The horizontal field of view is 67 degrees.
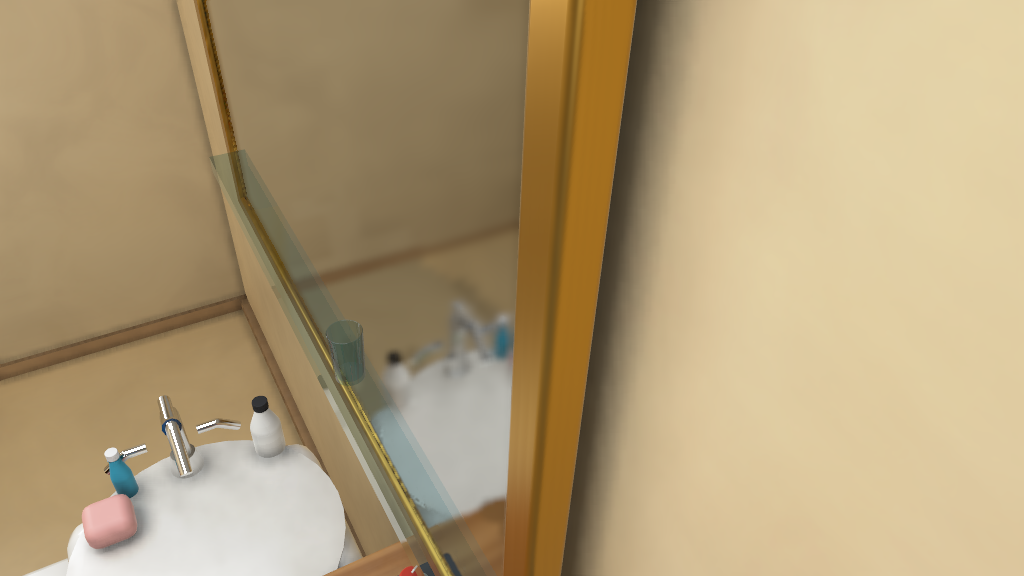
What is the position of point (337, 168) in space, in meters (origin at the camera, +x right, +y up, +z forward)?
(-0.246, 0.168, 1.095)

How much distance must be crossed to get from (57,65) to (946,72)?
2778 mm

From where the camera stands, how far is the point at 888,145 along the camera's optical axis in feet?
1.246

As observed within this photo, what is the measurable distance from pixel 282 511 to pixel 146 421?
1543mm

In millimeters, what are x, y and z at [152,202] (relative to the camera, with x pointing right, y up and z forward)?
(-1343, 319, 2907)

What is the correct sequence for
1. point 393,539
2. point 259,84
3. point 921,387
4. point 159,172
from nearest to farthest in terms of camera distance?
point 921,387 → point 259,84 → point 393,539 → point 159,172

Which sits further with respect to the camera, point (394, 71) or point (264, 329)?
point (264, 329)

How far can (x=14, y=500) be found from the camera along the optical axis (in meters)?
2.575

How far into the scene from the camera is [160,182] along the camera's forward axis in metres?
2.879

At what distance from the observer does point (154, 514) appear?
156.8 cm

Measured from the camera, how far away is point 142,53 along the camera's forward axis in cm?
259.8

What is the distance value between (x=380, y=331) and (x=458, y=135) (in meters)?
0.525

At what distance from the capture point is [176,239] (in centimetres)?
304.0

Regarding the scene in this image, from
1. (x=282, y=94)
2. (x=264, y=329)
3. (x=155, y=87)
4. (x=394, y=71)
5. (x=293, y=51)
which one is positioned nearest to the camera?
(x=394, y=71)

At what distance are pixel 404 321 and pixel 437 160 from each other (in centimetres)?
32.4

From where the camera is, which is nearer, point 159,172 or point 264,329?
point 159,172

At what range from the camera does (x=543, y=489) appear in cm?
75.2

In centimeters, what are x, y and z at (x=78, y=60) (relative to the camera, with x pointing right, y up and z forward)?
(-140.1, 73.5, 251.5)

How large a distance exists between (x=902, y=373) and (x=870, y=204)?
92mm

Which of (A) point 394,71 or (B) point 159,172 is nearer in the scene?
(A) point 394,71

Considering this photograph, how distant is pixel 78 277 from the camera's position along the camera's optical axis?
9.612ft

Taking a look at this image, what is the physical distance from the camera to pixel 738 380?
1.758 feet

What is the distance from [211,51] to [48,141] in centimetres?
119.0
